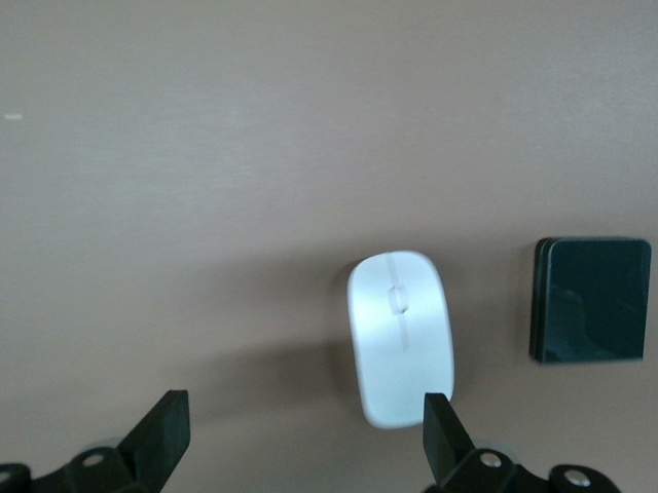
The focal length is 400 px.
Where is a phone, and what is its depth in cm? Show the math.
Position in the image: (590, 300)
Edges: (588, 362), (592, 238)
Size in pixels = sqrt((592 - 588)**2 + (362 - 238)**2) = 124 px
Actual size ~ 8.1 cm
Depth = focal length * actual size / size in pixels = 400 * 8.1 / 124 = 26.1 cm
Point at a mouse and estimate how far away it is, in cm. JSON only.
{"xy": [401, 339], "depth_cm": 22.4}
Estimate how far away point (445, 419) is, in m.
0.125
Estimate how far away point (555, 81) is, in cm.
24.8
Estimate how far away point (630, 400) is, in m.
0.279
